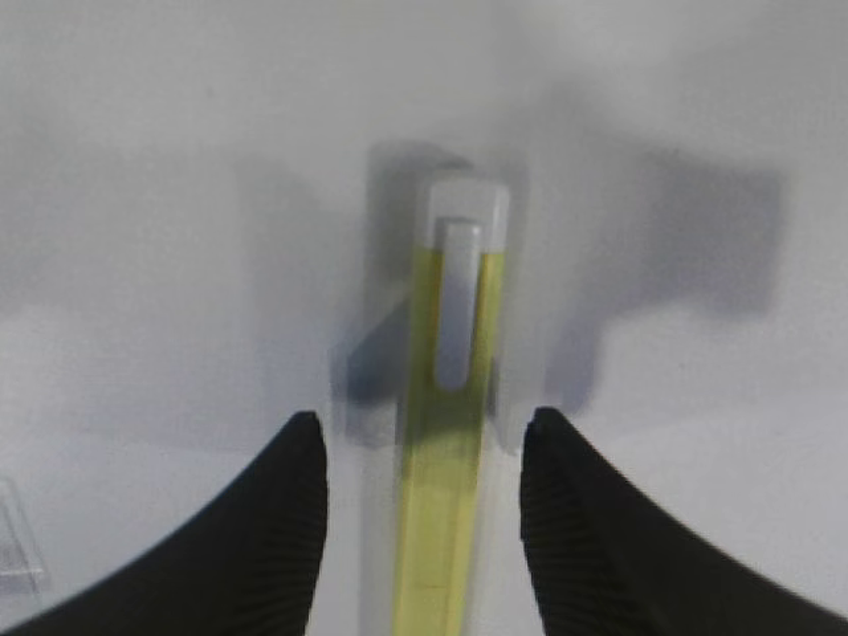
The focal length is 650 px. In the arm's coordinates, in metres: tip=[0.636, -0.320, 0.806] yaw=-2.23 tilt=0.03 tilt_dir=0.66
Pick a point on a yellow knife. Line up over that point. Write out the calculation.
Yellow knife: at (444, 452)
Going straight down, the gripper lands at: (420, 426)
Offset right in the picture ≈ 0.004 m
Offset up in the picture ≈ -0.006 m
Picture right, in the arm's axes = (cos(yaw), sin(yaw)) = (cos(-2.23), sin(-2.23)) = (-0.612, -0.790)
Picture up, in the arm's axes = (-sin(yaw), cos(yaw)) = (0.790, -0.612)
Move = offset right × picture right + offset up × picture up = 0.004 × (-0.612, -0.790) + (-0.006) × (0.790, -0.612) = (-0.007, 0.001) m
New position = tip + move = (0.636, -0.320) + (-0.007, 0.001) = (0.629, -0.319) m
Distance to move = √((-0.007)² + 0.001²) = 0.007 m
Lined up before moving (within 0.02 m)? 0.007 < 0.02, so yes
